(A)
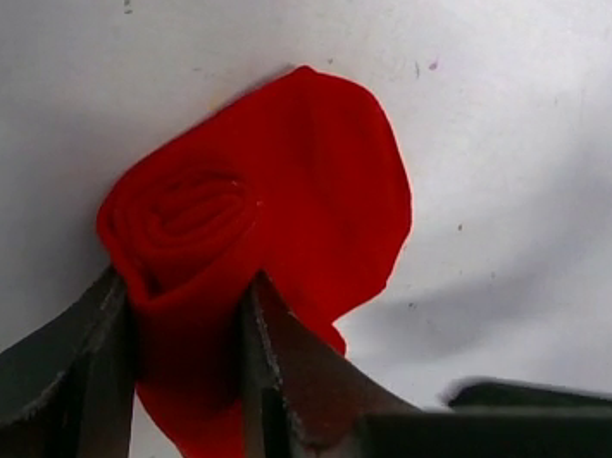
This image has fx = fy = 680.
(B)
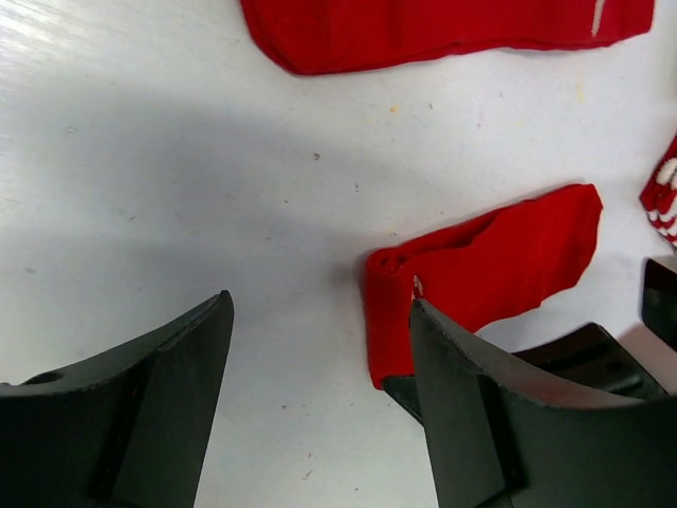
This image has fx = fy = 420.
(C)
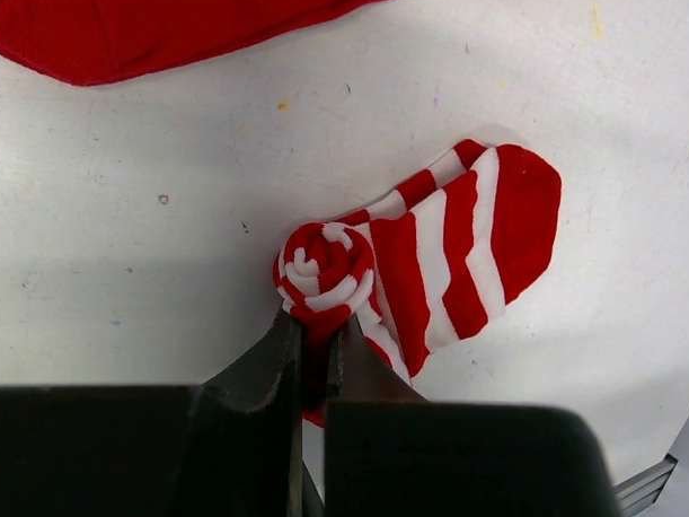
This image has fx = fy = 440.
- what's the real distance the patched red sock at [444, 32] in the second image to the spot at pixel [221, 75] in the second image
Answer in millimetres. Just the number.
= 92
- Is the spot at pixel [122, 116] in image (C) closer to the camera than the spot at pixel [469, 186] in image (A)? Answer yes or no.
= yes
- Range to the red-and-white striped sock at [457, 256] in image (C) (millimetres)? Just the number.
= 176
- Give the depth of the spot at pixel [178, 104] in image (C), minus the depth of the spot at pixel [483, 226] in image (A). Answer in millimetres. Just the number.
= -137
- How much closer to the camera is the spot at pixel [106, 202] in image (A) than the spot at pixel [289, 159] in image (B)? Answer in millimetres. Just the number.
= 30
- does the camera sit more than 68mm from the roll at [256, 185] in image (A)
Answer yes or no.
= yes
